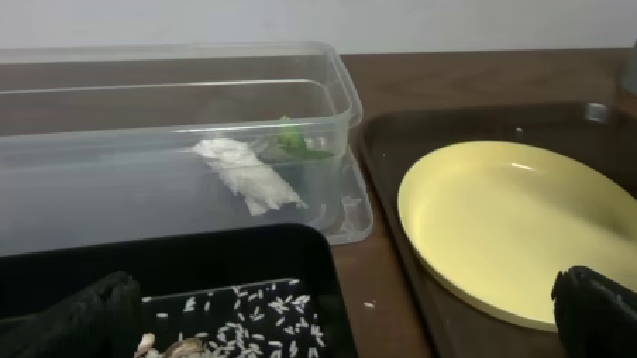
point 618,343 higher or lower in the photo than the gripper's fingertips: Lower.
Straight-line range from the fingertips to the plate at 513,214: 29.5 cm.
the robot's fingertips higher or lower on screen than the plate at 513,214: Lower.
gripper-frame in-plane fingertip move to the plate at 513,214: Right: 13.1 cm, then down: 14.4 cm.
